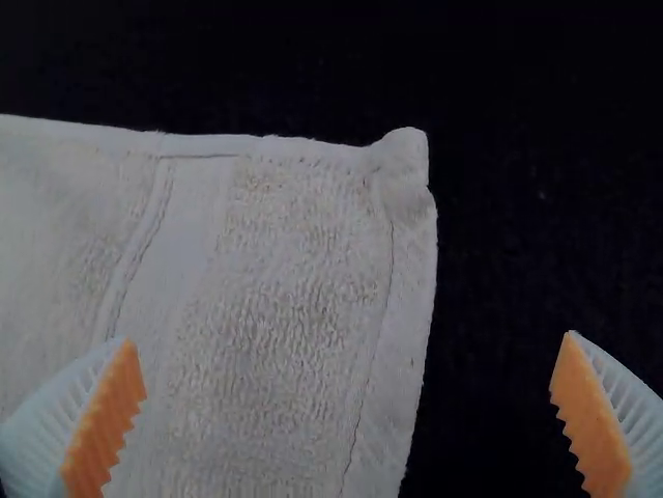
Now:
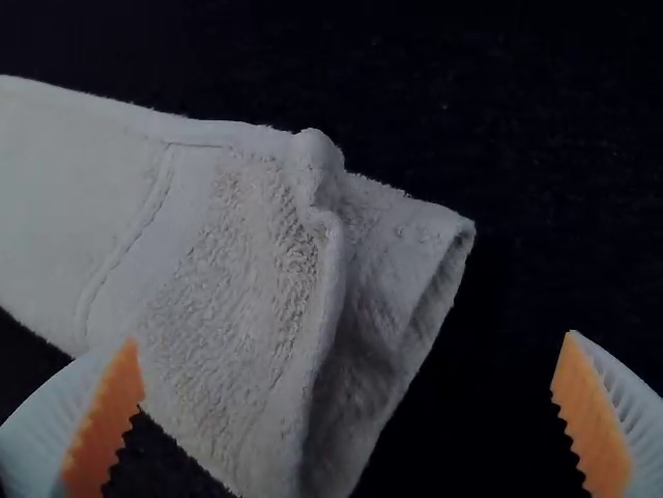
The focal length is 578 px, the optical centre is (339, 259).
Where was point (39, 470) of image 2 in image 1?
on the gripper
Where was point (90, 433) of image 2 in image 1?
on the gripper
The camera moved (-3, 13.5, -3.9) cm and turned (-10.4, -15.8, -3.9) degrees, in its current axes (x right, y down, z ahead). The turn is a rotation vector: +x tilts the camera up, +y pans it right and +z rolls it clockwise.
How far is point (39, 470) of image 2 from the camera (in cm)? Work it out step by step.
Match in image 1: it moves with the camera, so can't triangulate
Depth by eye ≈ 7.9 cm
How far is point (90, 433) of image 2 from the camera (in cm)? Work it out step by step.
Match in image 1: it moves with the camera, so can't triangulate
Depth by eye ≈ 9.4 cm
